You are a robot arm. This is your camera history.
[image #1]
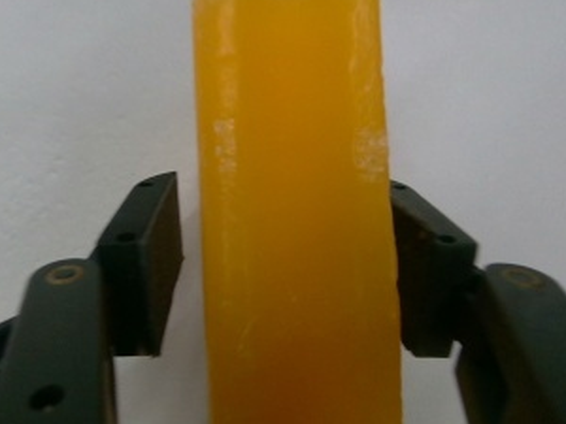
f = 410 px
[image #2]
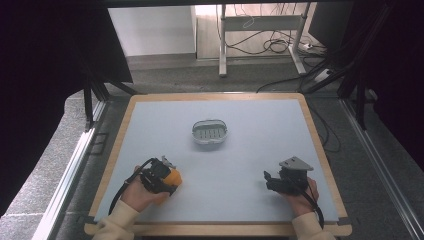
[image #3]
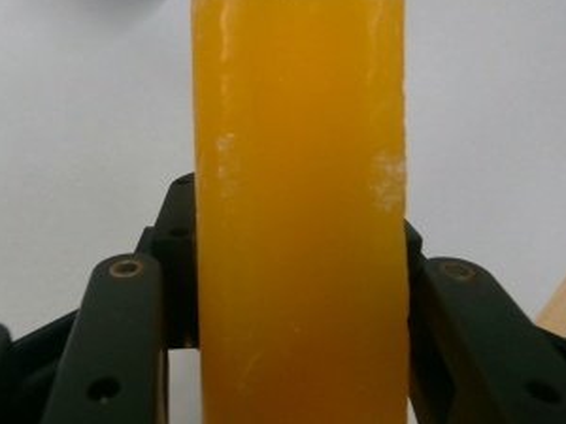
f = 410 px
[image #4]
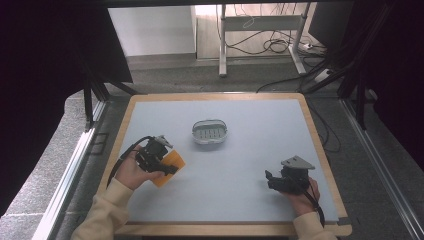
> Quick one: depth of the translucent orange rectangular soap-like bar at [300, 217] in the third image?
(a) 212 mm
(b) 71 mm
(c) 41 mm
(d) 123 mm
b
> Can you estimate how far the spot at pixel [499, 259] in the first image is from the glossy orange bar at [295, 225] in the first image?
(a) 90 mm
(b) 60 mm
a
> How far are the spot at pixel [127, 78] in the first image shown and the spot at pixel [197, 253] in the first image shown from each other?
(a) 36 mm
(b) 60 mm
b
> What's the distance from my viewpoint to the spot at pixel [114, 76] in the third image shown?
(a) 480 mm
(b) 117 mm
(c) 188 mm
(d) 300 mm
c
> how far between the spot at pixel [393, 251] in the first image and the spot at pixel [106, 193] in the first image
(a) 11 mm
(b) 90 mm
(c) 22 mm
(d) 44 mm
b
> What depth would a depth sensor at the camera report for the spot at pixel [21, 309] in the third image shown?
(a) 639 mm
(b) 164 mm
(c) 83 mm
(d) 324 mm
b
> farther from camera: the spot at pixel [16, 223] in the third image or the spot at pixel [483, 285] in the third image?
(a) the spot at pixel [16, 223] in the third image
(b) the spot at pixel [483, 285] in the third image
a
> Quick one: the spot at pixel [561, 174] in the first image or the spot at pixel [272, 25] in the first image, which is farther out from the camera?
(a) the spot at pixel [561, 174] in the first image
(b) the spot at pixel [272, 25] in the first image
a
